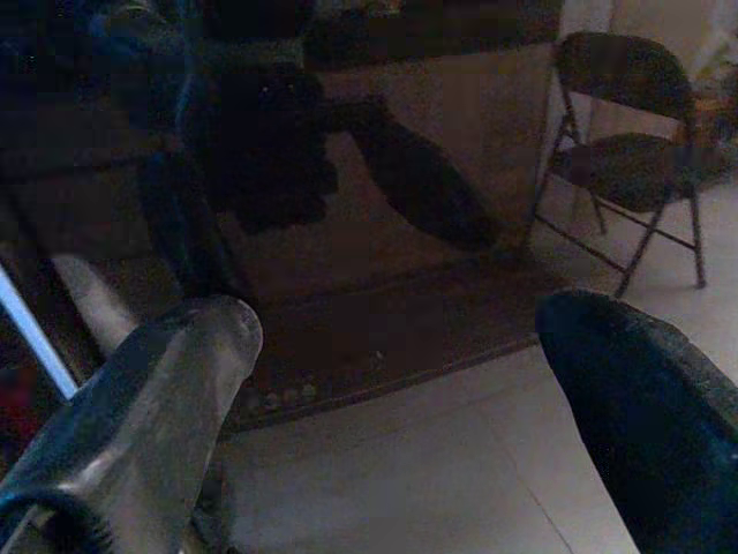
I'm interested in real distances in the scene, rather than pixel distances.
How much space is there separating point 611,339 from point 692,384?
0.59 inches

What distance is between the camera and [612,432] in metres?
0.07

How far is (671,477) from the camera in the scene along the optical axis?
6.4cm

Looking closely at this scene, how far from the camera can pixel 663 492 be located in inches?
2.58

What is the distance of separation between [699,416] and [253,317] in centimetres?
8.2

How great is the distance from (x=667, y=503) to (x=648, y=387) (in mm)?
16

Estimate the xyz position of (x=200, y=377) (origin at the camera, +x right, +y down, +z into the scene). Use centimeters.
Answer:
(-2.6, 1.6, 7.2)

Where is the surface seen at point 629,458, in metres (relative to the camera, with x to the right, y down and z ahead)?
(0.040, 0.029, 0.071)

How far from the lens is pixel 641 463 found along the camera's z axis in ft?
0.23

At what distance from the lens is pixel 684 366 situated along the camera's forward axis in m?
0.07

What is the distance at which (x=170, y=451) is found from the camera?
2.47 inches

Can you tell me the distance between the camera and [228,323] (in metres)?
0.09

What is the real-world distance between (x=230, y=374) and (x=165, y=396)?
25 millimetres

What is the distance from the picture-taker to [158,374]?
6.4 centimetres

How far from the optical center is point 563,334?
89 mm

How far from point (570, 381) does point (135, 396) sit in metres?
0.07

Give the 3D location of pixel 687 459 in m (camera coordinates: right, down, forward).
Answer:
(0.042, 0.025, 0.061)
